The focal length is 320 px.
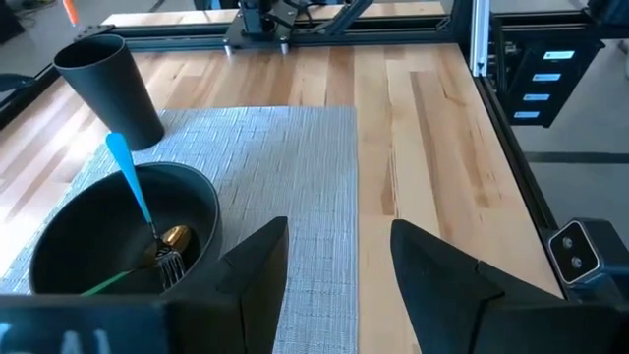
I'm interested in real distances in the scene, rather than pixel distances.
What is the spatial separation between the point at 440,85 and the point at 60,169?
1.837ft

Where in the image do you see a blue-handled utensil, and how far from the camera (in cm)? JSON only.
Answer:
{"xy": [130, 181], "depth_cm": 30.0}

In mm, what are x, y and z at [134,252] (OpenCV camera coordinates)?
(-181, 71, 313)

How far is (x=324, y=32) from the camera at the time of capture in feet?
1.92

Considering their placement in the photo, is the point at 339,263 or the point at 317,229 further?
the point at 317,229

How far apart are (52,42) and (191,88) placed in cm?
312.1

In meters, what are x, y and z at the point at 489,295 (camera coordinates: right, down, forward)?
(0.033, 0.022, 0.059)

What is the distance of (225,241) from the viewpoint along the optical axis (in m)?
0.34

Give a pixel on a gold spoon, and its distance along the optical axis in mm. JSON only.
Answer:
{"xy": [173, 239], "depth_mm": 308}

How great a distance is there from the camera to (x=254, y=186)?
1.256ft

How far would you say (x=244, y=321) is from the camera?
0.06 meters

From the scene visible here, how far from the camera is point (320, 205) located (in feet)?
1.18

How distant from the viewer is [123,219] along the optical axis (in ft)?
1.04

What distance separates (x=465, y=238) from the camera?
31.9 cm

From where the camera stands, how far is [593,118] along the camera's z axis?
163.9cm

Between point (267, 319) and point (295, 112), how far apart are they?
0.42m

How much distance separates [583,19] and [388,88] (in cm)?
39.1

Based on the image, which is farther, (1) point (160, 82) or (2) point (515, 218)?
(1) point (160, 82)

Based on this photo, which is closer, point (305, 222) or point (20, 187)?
point (305, 222)
